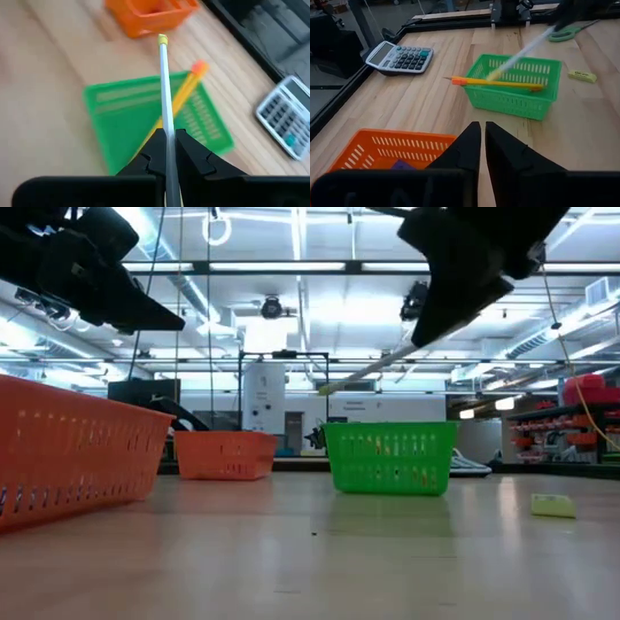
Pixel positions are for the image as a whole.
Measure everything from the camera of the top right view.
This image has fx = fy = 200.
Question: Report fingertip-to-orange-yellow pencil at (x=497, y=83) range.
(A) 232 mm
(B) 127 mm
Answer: (A)

